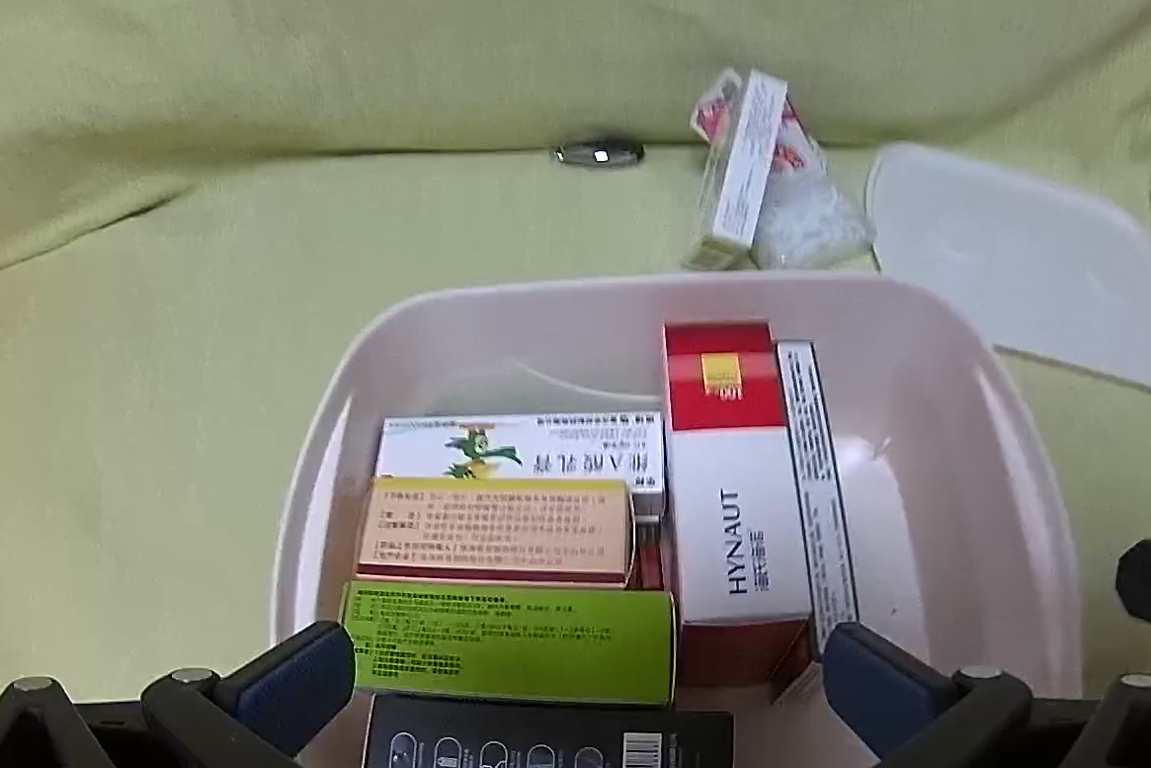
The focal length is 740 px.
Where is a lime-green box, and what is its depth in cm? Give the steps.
Location: (445, 640)
Edges: (505, 698), (510, 586)
Apparent size = √((510 - 505)² + (698 - 586)²) = 112 px
Physical size ≈ 4.0 cm
Distance = focal length × physical size / apparent size = 740 × 4.0 / 112 = 26.4 cm
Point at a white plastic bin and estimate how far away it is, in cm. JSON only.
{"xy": [966, 572], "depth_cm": 29.9}
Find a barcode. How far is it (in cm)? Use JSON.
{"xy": [642, 746], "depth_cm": 23.2}
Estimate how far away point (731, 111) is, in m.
0.437
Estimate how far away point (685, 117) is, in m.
0.545
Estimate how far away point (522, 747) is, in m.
0.235
